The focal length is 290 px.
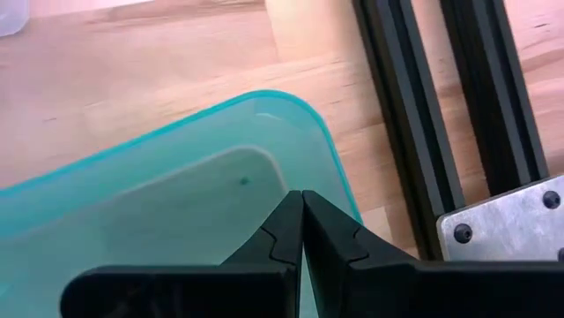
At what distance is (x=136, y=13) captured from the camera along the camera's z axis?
14.2 centimetres

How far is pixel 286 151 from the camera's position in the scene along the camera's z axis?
0.150m

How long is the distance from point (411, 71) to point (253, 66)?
8.2 cm

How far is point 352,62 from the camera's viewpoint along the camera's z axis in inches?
6.27

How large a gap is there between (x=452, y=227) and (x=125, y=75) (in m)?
0.176

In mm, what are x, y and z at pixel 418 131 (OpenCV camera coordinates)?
(68, -13, 142)

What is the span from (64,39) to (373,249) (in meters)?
0.163

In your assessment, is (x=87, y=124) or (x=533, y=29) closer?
(x=87, y=124)

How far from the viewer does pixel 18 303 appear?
128 millimetres

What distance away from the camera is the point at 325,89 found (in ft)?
0.511

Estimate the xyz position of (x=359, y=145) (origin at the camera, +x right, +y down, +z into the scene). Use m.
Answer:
(0.043, -0.007, 0.157)

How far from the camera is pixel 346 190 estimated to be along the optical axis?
15.4 cm

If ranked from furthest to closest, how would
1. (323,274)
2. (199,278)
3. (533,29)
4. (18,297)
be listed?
(533,29), (18,297), (323,274), (199,278)

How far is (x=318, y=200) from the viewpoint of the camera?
0.097m

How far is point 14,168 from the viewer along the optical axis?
0.427 ft

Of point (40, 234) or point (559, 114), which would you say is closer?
point (40, 234)

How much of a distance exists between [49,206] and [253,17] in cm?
13.5
